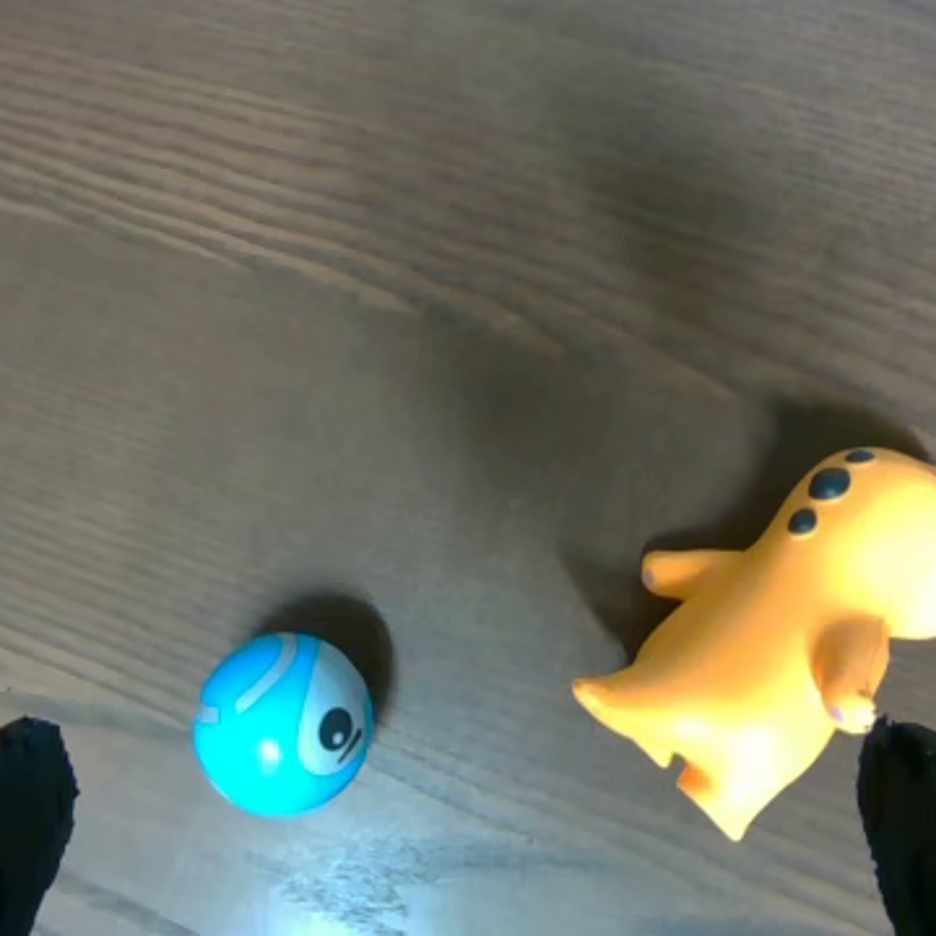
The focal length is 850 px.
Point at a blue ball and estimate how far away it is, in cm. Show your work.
Location: (284, 718)
Opposite edges: (211, 778), (355, 670)
Span in the image = √((355 - 211)² + (778 - 670)²) = 180 px
Physical span ≈ 5.6 cm
Distance from the camera = focal length · physical span / span in the image = 850 · 5.6 / 180 = 26.4 cm
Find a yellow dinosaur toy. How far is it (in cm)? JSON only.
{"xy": [752, 674], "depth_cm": 25.7}
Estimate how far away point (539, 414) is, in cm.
33.7
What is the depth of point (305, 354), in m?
0.345
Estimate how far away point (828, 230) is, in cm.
34.7
